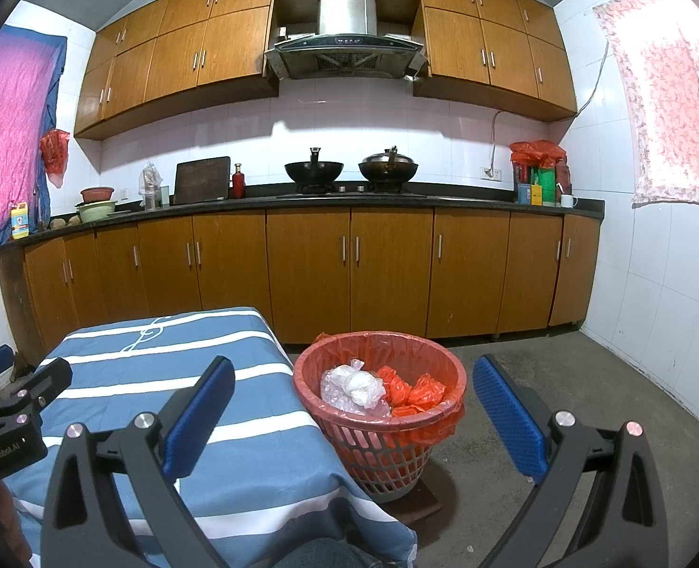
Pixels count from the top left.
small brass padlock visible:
N
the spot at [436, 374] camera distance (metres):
0.51
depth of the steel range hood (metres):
1.11
